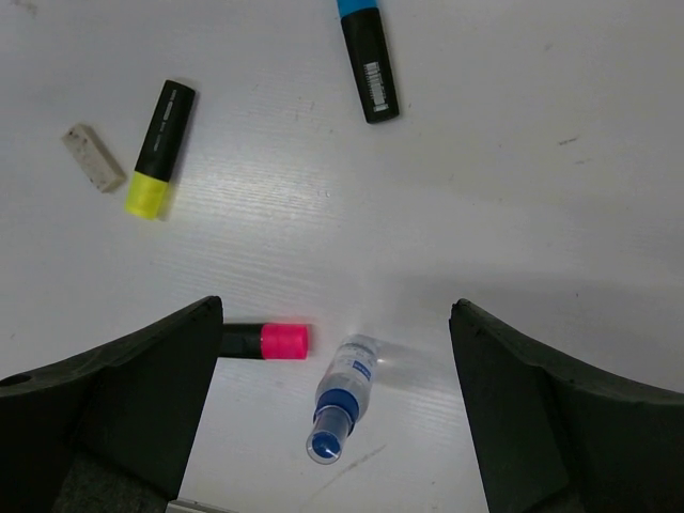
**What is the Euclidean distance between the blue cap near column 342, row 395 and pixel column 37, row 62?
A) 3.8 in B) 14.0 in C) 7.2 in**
B)

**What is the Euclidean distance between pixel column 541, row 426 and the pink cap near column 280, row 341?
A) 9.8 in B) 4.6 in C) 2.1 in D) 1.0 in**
A)

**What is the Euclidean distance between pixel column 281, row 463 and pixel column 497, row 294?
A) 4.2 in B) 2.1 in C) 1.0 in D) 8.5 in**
D)

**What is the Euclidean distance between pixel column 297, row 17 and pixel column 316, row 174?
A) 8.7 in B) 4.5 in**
B)

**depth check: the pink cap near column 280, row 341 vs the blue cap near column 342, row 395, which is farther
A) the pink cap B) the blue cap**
A)

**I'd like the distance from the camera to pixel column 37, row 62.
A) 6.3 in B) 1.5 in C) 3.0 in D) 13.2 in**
D)

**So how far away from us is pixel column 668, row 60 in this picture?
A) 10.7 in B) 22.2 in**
A)

